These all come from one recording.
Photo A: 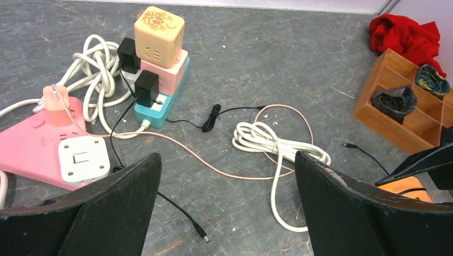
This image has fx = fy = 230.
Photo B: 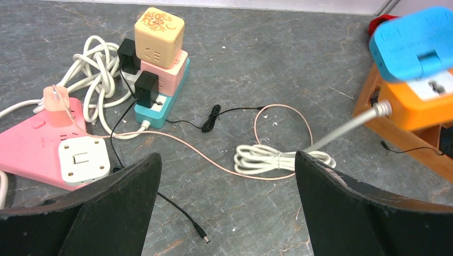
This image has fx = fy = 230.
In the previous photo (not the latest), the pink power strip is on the left.
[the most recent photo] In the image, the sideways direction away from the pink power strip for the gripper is right.
